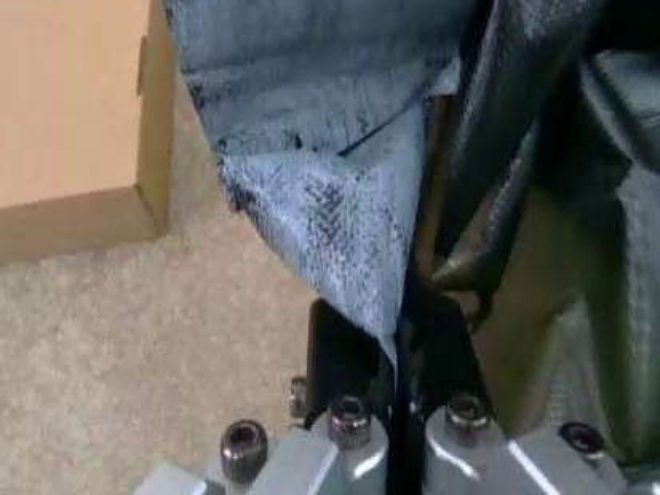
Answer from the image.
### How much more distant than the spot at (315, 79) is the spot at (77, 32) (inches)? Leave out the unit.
12.6

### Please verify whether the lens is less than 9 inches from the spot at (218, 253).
no

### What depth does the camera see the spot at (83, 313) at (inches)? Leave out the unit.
15.5

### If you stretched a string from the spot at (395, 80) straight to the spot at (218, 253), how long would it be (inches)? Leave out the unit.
12.1

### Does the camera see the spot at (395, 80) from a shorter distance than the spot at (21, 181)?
yes

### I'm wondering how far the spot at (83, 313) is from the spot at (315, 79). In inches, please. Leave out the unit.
13.5

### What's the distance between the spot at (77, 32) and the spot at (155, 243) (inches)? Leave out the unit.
5.9

